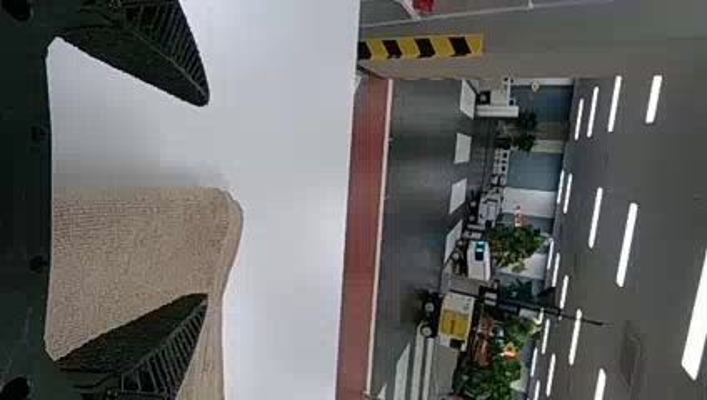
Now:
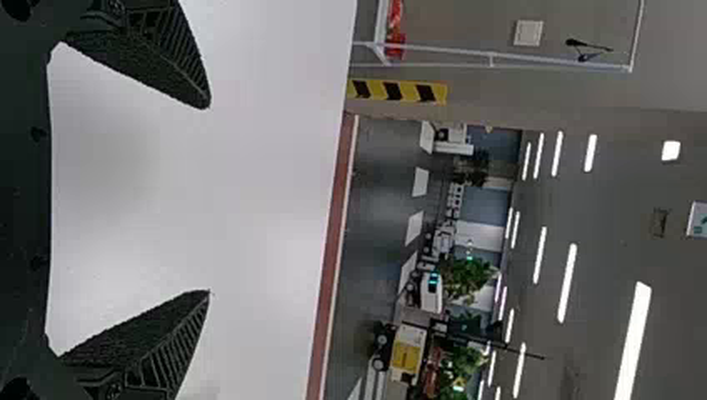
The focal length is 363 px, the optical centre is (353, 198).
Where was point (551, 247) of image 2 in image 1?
[607, 209]
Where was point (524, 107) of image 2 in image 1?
[569, 49]
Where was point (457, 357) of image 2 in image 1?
[508, 326]
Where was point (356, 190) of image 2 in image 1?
[393, 158]
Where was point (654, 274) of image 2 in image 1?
out of view
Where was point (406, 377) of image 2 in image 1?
[455, 343]
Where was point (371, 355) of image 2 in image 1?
[418, 322]
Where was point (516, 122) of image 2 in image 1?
[562, 70]
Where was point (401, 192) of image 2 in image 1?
[441, 159]
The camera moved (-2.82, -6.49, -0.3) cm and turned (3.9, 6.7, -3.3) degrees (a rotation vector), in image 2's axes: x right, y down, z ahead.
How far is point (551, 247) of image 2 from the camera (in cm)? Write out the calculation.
Match in image 1: (607, 209)
Lens distortion: small
Without the rotation = (607, 209) rotated by (-3.9, -6.7, 3.3) degrees = (548, 245)
Parallax in x = 548 − 551 = -3 px, too small to triangulate
Estimated depth ≈ 714.7 cm
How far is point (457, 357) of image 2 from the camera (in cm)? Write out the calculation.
Match in image 1: (508, 326)
Lens distortion: small
Without the rotation = (508, 326) rotated by (-3.9, -6.7, 3.3) degrees = (455, 356)
Parallax in x = 455 − 457 = -2 px, too small to triangulate
Estimated depth ≈ 1002.0 cm
